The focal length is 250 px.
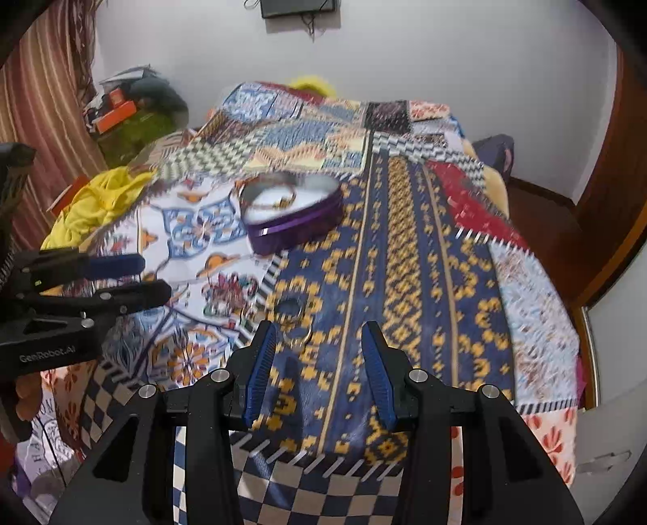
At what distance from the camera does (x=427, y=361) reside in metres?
0.133

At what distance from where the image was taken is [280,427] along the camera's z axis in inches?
4.61

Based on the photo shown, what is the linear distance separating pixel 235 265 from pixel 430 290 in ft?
0.525

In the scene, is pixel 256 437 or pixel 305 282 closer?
pixel 256 437

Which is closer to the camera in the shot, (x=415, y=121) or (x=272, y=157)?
(x=272, y=157)

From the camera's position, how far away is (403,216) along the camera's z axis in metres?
0.227

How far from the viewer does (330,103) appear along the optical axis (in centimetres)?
68.6

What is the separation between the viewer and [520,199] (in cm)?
123.7

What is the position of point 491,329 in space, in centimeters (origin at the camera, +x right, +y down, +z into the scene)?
(12.4, 4.4, 14.0)

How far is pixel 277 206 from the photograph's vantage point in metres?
0.225

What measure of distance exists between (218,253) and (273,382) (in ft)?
0.441

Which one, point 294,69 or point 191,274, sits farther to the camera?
point 294,69

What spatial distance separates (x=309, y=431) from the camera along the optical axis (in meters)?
0.115

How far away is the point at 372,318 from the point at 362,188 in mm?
164

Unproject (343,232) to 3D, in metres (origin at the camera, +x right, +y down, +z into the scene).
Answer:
(0.026, -0.031, 0.222)

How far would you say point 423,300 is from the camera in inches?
6.34

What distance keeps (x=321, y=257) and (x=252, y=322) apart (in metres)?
0.075

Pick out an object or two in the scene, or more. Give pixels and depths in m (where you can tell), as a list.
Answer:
- striped curtain (41, 101)
- patchwork bedspread (404, 263): 0.187 m
- purple heart-shaped tin (291, 226): 0.202 m
